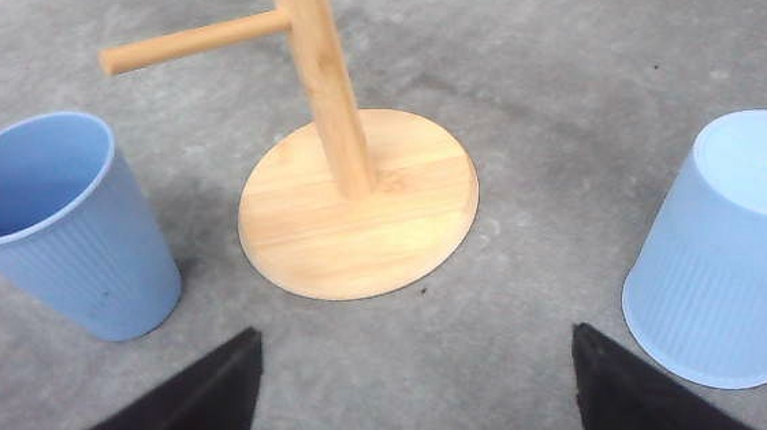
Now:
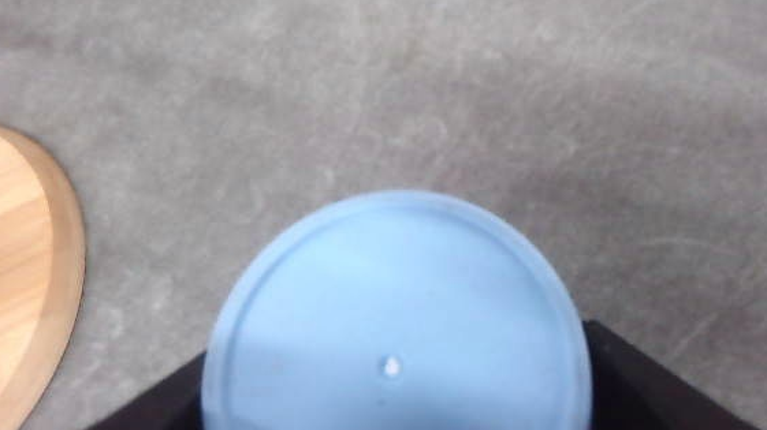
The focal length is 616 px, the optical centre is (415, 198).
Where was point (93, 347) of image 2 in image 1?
[482, 237]
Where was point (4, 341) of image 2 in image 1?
[440, 217]
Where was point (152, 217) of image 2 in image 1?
[519, 182]
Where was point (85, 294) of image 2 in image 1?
[476, 211]
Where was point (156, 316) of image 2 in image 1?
[521, 229]
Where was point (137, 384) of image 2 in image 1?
[510, 258]
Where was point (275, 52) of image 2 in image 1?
[599, 115]
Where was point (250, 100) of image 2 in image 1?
[582, 136]
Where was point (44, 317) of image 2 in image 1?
[463, 212]
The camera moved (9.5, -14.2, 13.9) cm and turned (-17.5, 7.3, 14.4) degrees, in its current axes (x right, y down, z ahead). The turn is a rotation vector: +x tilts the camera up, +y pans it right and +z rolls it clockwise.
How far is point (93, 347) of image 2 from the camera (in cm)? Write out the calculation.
Match in image 1: (482, 237)
Lens distortion: small
With the camera's turn undone = (482, 237) rotated by (17.5, -7.3, -14.4) degrees = (388, 39)
Shift in y = 39 − 347 = -308 px
Pixels from centre = 39 − 198 = -159 px
Depth = (focal length × move down − pixels from centre × move ahead) ÷ shift = (616 × (-14.2) − (-159) × 13.9) ÷ (-308) = (-8747.2 − (-2210.1)) ÷ (-308) = -6537.1 ÷ (-308) = 21.2 cm
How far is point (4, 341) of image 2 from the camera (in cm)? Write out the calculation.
Match in image 1: (440, 217)
Lens distortion: small
With the camera's turn undone = (440, 217) rotated by (17.5, -7.3, -14.4) degrees = (341, 29)
Shift in x = 341 − 4 = 337 px
Pixels from centre = 341 − 415 = -74 px
Depth = (focal length × move right − pixels from centre × move ahead) ÷ shift = (616 × 9.5 − (-74) × 13.9) ÷ 337 = (5852 − (-1028.6)) ÷ 337 = 6880.6 ÷ 337 = 20.4 cm
